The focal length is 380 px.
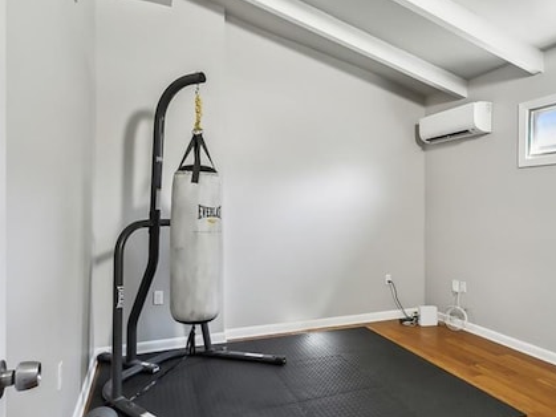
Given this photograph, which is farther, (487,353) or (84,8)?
(487,353)

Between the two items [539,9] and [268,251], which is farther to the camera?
[268,251]

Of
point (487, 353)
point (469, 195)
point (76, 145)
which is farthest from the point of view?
point (469, 195)

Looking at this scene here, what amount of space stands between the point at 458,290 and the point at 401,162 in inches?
58.5

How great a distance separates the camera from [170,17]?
3291 mm

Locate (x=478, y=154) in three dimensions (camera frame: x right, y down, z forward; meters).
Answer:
(1.95, -0.52, 3.64)

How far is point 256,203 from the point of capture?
3.65m

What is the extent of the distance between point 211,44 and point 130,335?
245 centimetres

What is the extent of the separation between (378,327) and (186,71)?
10.0 feet

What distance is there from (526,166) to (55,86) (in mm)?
3400

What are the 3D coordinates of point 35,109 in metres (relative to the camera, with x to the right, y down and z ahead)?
(-0.82, -0.34, 1.36)

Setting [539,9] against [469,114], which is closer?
[539,9]

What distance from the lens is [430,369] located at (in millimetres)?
2792

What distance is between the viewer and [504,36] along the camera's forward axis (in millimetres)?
2975

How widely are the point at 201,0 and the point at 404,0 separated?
68.3 inches

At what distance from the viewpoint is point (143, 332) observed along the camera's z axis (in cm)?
320

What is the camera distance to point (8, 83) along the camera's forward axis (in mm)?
1088

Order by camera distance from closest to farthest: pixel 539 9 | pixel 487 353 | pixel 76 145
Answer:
pixel 76 145 < pixel 539 9 < pixel 487 353

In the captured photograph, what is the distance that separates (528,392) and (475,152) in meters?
2.17

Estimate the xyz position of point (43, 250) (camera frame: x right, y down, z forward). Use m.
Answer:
(-0.87, 0.16, 1.48)

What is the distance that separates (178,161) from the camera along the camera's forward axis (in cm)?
328

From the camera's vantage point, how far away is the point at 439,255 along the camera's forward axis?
4106mm

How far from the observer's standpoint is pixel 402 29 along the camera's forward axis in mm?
3221
